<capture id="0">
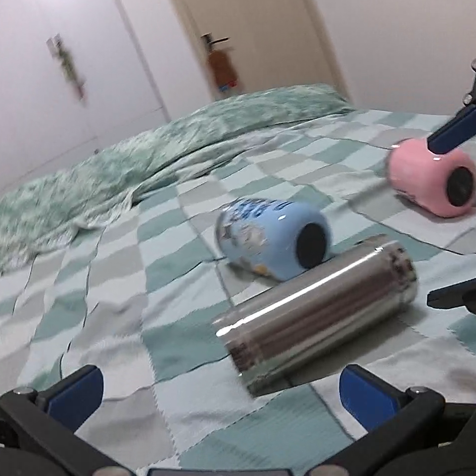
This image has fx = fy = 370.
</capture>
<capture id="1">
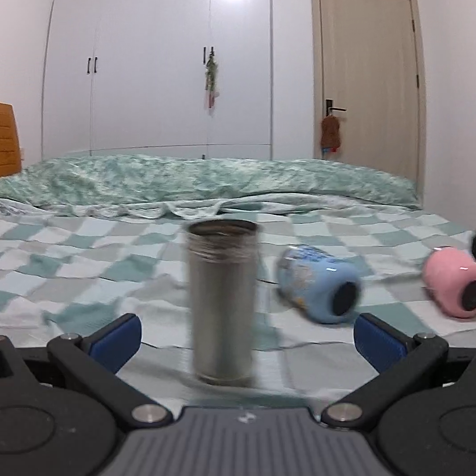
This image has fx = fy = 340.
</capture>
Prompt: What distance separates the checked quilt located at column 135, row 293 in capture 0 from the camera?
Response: 0.484 metres.

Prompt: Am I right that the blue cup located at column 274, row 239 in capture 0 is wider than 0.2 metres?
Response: nope

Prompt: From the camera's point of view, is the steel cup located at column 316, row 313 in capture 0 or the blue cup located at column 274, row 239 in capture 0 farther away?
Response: The blue cup, by depth.

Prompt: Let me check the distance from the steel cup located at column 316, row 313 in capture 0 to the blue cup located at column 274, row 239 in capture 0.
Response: They're about 0.116 metres apart.

